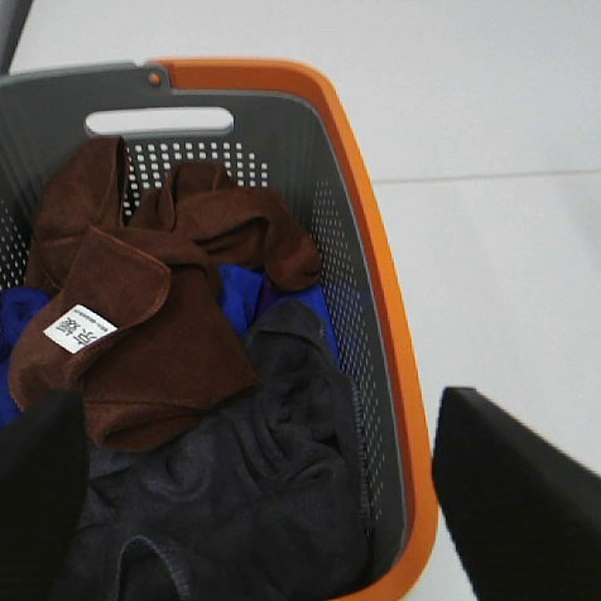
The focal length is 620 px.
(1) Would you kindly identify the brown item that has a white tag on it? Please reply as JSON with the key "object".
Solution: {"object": "cloth"}
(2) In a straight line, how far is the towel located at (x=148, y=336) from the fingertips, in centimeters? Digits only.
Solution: 26.3
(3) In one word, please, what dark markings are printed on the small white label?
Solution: Characters
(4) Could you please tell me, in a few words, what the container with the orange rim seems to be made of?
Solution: Plastic
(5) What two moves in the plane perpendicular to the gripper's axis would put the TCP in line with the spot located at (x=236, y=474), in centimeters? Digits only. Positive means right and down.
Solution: -1.0, +17.2
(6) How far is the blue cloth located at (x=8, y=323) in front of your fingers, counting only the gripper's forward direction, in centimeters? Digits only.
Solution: 28.9
